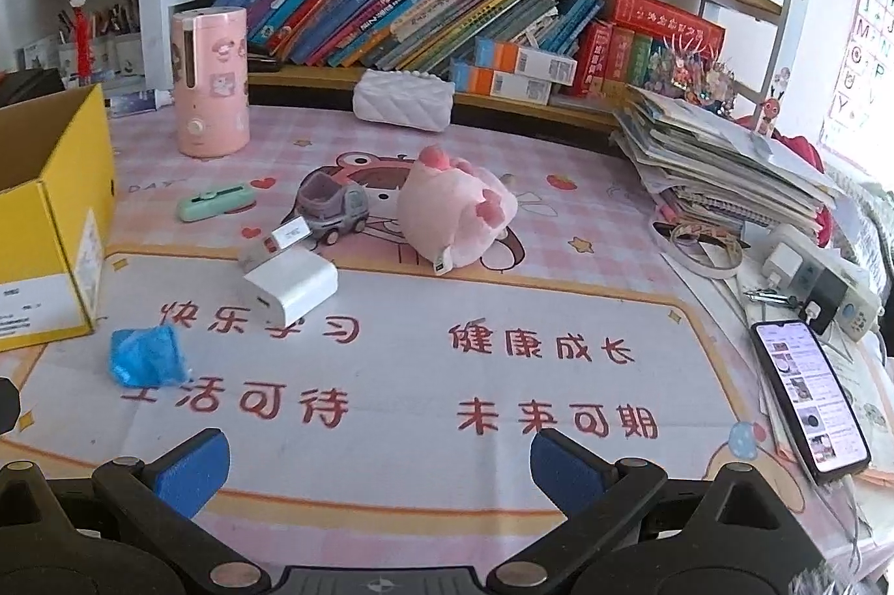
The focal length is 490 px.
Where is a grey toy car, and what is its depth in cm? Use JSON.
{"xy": [332, 207], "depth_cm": 36.8}
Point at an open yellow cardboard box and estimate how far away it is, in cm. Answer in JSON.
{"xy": [4, 250], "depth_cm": 22.5}
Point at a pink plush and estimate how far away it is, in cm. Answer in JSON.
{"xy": [457, 207], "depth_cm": 33.1}
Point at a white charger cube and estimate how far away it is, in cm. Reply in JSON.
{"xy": [290, 281], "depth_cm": 30.6}
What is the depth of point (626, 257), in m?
0.419
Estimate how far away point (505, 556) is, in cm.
21.0
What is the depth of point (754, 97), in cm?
53.7
